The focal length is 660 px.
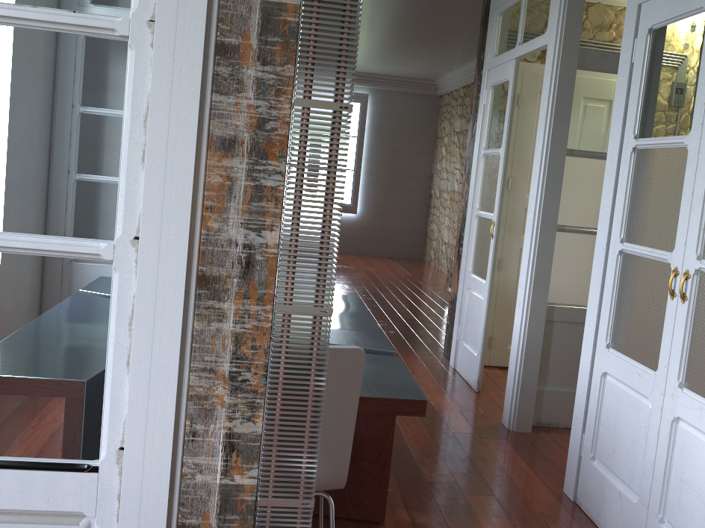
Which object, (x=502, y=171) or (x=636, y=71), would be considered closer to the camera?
(x=636, y=71)

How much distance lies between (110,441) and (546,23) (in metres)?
3.35

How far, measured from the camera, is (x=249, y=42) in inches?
48.6

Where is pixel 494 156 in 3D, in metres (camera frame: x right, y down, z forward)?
(0.96, -0.72, 4.43)

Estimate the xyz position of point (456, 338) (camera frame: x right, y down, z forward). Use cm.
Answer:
(77, 55, 491)

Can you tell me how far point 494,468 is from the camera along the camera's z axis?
3286 millimetres

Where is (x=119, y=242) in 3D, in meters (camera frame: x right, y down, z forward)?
(-0.45, -0.04, 1.28)

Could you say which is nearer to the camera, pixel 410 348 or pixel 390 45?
pixel 410 348

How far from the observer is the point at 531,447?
3605 millimetres

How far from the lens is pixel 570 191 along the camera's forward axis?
3.75 m

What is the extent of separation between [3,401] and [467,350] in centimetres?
368

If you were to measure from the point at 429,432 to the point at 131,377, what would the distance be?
2.60 m

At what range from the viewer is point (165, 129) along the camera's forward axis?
4.10 feet

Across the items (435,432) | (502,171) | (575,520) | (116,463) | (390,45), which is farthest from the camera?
(390,45)

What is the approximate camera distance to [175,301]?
1302 millimetres

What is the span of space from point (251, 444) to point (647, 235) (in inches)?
75.3

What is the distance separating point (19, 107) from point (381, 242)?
10029 mm

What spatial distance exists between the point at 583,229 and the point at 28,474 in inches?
126

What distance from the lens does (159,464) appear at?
1.35 m

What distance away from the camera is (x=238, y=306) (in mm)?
1306

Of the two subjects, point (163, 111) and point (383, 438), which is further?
point (383, 438)

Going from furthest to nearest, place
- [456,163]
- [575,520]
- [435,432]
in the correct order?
[456,163]
[435,432]
[575,520]

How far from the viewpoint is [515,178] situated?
4875 millimetres
